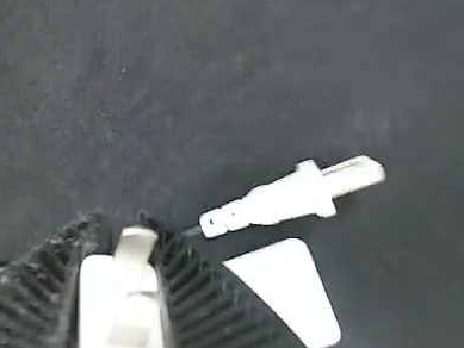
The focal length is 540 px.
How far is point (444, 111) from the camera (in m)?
0.171
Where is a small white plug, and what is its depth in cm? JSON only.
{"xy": [307, 192], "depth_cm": 15.6}
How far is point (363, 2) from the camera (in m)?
0.162
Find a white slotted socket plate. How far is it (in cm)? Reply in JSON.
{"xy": [280, 272], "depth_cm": 16.0}
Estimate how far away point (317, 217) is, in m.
0.177
